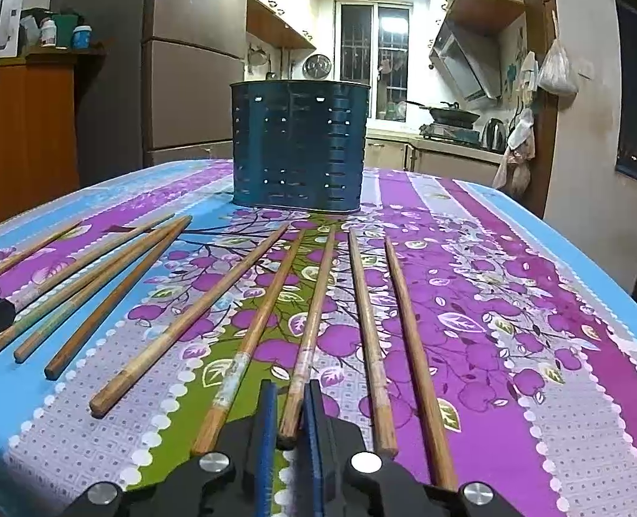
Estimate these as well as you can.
Say how much deeper the point at (501, 289) sits than the point at (126, 500).
A. 6 cm
B. 18 cm
C. 11 cm
Answer:
B
For this image, is the camera closer to the point at (401, 60) or not, when compared with the point at (551, 257)?
A. No
B. Yes
Answer:
A
Could you work out the distance between the point at (395, 140) and the point at (501, 289)?
A. 179 cm
B. 908 cm
C. 528 cm
D. 307 cm
Answer:
D
I'm wondering how far the point at (551, 257) is from the point at (339, 64).
A. 2871 cm
B. 368 cm
C. 730 cm
D. 1447 cm
Answer:
B
How far back from the lens is the point at (339, 64)?
A. 339 cm
B. 653 cm
Answer:
A
